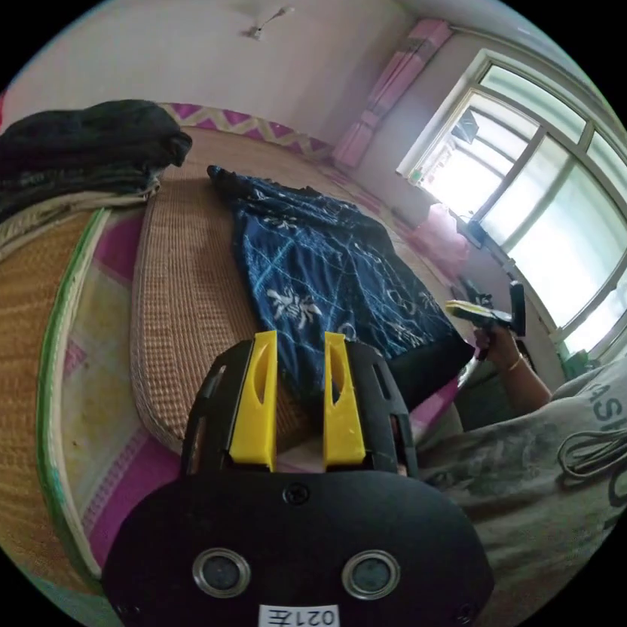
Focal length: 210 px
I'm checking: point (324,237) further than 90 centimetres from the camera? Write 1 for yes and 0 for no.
0
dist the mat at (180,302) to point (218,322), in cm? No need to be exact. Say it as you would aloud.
Six centimetres
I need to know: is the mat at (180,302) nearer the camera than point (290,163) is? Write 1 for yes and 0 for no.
1
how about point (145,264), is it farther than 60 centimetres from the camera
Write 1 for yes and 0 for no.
0
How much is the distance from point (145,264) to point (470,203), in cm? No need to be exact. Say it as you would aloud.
Two hundred seventeen centimetres
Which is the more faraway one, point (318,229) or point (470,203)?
Point (470,203)
